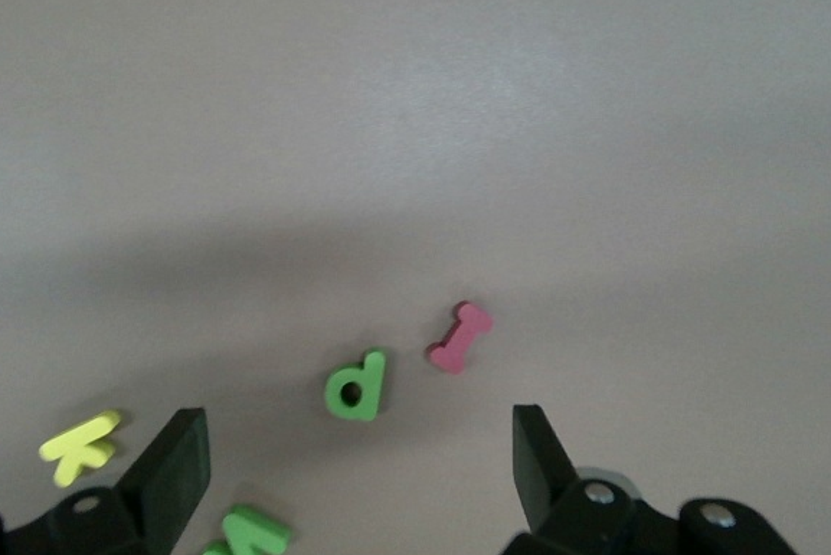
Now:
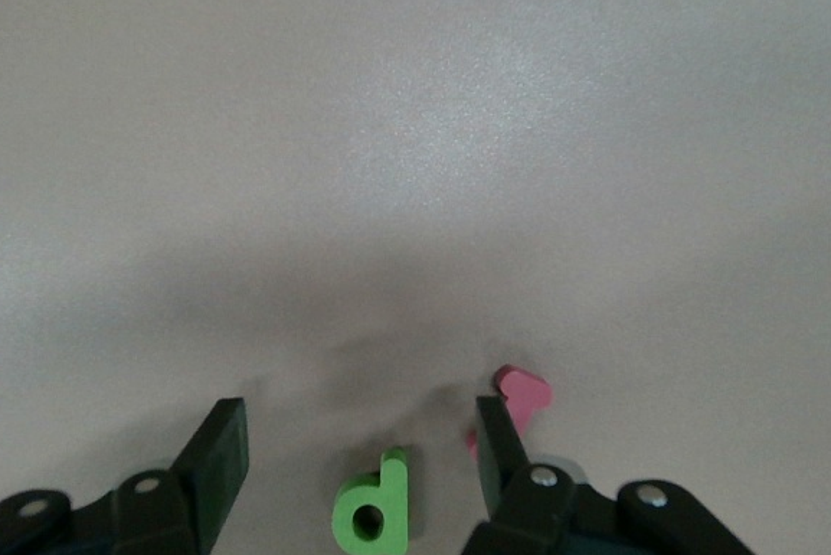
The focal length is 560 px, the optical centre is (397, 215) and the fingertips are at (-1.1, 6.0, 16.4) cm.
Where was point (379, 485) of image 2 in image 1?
[363, 369]
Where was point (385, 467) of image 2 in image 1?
[368, 358]
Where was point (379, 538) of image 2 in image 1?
[358, 405]
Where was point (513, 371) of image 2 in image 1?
[468, 304]
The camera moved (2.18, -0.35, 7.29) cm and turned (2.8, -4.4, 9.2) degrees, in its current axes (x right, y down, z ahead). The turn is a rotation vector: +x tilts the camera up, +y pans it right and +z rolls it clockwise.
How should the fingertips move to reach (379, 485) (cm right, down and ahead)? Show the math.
In image 1: (363, 369)
Lens distortion: small
Corrected for the turn = (363, 369) rotated by (-2.8, 4.4, -9.2) degrees = (433, 399)
Parallax in y = 399 - 485 = -86 px
Pixels from centre = 399 - 215 = 184 px
Depth = (focal length · move down - pixels from centre · move ahead) / parallax = (560 · (-0.35) - 184 · 7.29) / (-86) = (-196 - 1341.36) / (-86) = -1537.36 / (-86) = 17.9 cm
Right of the camera = (x - centre x) · depth / focal length = (379 - 397) · 17.9 / 560 = -0.6 cm
Down from the camera = (y - centre y) · depth / focal length = (485 - 215) · 17.9 / 560 = 8.6 cm
From the fingertips = (right, down, depth) - fingertips = (-0.6, 8.6, 17.9) - (-1.1, 6.0, 16.4) = (0.5, 2.6, 1.5) cm
Is that point where the fingertips would close? no
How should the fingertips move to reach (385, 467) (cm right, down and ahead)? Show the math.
In image 1: (368, 358)
Lens distortion: small
Corrected for the turn = (368, 358) rotated by (-2.8, 4.4, -9.2) degrees = (437, 387)
Parallax in y = 387 - 467 = -80 px
Pixels from centre = 387 - 215 = 172 px
Depth = (focal length · move down - pixels from centre · move ahead) / parallax = (560 · (-0.35) - 172 · 7.29) / (-80) = (-196 - 1253.88) / (-80) = -1449.88 / (-80) = 18.1 cm
Right of the camera = (x - centre x) · depth / focal length = (385 - 397) · 18.1 / 560 = -0.4 cm
Down from the camera = (y - centre y) · depth / focal length = (467 - 215) · 18.1 / 560 = 8.1 cm
From the fingertips = (right, down, depth) - fingertips = (-0.4, 8.1, 18.1) - (-1.1, 6.0, 16.4) = (0.7, 2.1, 1.7) cm
Is that point where the fingertips would close? no
